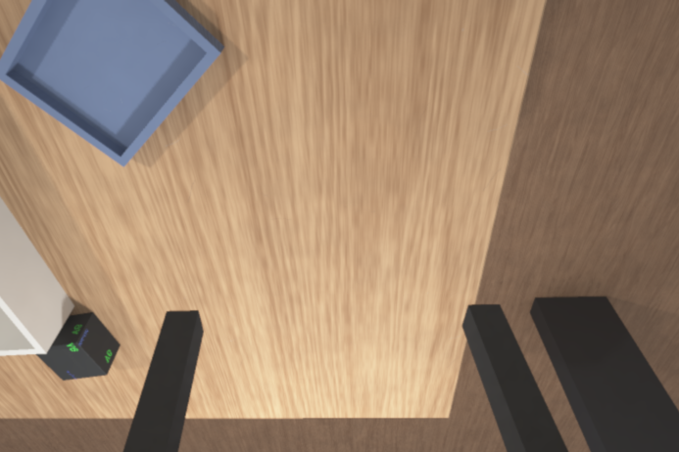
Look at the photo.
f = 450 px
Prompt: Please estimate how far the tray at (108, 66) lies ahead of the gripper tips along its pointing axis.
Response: 24.3cm

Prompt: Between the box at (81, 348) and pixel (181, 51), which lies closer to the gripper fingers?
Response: pixel (181, 51)

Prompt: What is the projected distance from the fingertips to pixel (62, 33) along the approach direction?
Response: 24.4cm

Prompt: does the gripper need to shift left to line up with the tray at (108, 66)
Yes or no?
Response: yes

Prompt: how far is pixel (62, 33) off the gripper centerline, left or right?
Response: left by 18.2cm

